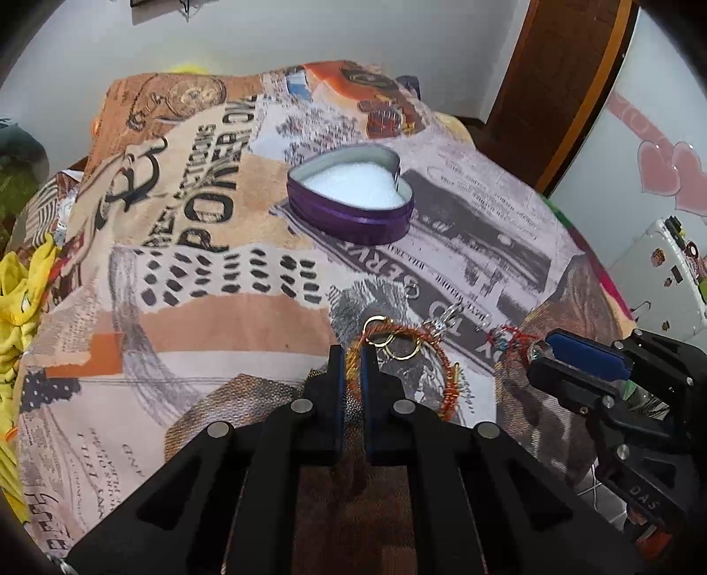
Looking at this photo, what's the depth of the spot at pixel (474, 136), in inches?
About 66.5 in.

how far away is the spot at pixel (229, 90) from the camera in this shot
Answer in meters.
About 0.402 m.

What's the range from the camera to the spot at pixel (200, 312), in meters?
About 0.127 m.

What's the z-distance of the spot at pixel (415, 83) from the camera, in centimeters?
About 111.2 cm.

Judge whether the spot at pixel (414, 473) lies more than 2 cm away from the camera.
Yes.

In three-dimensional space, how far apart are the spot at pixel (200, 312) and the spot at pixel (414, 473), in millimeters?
About 124 mm.

